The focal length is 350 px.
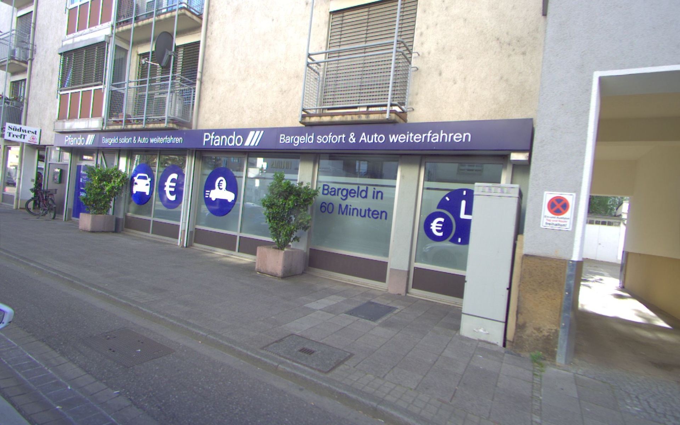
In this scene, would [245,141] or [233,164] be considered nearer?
[245,141]

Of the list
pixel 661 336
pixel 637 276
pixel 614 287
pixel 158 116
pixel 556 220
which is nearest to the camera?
pixel 556 220

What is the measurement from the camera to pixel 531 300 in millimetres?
4007

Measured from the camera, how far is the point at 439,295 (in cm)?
600

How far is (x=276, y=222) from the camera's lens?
663cm

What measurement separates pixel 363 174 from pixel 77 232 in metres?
8.46

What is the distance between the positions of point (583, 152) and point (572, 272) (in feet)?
4.11

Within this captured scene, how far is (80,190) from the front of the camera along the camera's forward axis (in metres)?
12.1

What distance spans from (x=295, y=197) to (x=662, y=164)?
379 inches

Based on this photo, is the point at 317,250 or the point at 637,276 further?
the point at 637,276

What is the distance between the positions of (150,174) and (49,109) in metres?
6.97

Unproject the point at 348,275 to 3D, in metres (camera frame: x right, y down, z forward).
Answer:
(0.13, 1.00, 6.81)

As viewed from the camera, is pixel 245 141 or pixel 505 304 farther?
pixel 245 141

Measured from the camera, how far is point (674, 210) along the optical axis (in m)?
7.93

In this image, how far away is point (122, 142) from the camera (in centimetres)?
995

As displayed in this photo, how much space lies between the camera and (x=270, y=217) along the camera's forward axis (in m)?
6.76

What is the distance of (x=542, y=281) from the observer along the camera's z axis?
3.94 meters

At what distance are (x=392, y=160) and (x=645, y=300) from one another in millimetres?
8098

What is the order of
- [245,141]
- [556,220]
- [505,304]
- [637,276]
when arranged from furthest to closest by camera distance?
[637,276] → [245,141] → [505,304] → [556,220]

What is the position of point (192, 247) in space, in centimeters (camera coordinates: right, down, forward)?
(-387, 64, 906)

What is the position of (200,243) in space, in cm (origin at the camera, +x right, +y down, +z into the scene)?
(-365, 53, 902)

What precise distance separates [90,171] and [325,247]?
304 inches

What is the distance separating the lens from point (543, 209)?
400 centimetres
